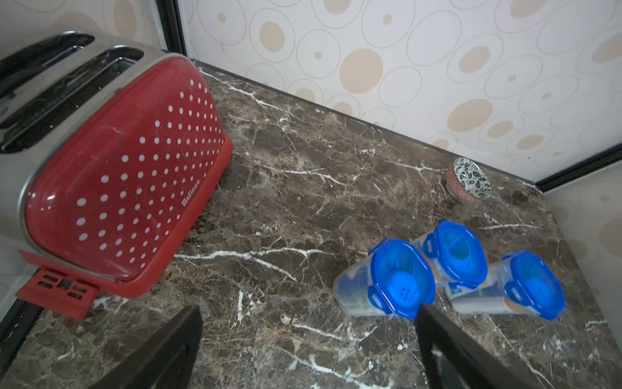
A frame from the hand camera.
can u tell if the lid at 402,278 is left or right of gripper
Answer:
right
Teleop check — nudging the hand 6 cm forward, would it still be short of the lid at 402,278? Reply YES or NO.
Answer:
YES
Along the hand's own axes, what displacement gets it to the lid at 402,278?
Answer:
right: 113 mm, down: 112 mm, forward: 126 mm
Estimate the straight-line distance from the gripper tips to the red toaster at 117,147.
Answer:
roughly 220 mm
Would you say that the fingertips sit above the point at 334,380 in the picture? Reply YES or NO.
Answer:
YES
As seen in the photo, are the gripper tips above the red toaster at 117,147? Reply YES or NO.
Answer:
NO
